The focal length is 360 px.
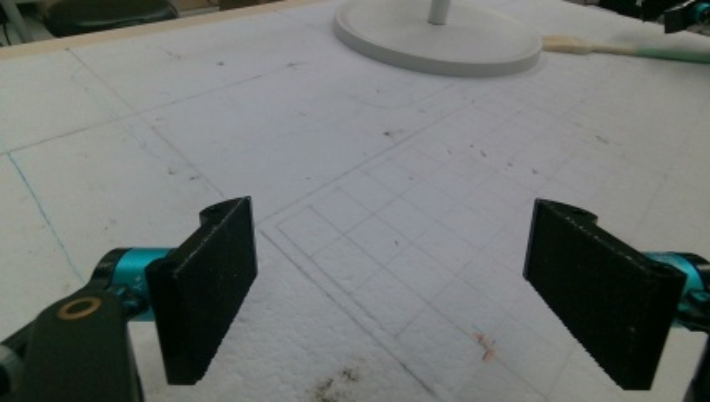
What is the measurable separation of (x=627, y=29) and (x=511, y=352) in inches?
20.16

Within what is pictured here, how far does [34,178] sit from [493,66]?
31.4 cm

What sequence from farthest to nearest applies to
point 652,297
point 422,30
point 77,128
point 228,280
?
point 422,30 → point 77,128 → point 228,280 → point 652,297

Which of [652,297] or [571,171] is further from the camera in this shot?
[571,171]

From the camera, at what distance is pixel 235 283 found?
8.9 cm

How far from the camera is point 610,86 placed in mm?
313

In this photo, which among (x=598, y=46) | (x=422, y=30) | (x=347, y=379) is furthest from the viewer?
(x=598, y=46)

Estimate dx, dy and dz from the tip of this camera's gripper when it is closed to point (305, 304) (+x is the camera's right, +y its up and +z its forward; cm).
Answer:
(-2.8, -3.1, 2.1)

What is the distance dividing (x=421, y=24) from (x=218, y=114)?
0.236 meters

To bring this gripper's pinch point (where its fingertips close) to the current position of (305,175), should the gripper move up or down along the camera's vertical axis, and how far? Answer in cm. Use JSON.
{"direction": "up", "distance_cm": 2.1}

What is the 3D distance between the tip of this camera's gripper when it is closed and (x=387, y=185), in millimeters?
78

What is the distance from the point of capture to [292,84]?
0.266m

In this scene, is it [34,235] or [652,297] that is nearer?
[652,297]

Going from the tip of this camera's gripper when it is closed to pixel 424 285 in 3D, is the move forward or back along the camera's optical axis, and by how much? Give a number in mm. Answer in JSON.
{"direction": "forward", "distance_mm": 32}

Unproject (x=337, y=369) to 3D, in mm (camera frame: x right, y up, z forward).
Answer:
(-6, -55, 118)

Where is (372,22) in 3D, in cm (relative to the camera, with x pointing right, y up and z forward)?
(1.7, 17.3, 35.2)

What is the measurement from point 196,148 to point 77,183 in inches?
2.24

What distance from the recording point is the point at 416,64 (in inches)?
11.79

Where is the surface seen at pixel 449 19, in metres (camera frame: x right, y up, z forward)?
(0.100, 0.192, 0.382)

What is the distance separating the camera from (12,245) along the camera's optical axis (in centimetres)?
14.4

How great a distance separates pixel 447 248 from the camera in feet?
0.526

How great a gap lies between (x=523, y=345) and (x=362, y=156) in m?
0.122

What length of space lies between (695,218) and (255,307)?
225 mm

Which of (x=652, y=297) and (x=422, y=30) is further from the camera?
(x=422, y=30)

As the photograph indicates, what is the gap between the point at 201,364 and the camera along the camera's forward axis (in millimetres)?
72

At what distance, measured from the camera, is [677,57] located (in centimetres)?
37.8

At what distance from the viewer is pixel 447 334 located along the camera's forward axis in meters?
0.131
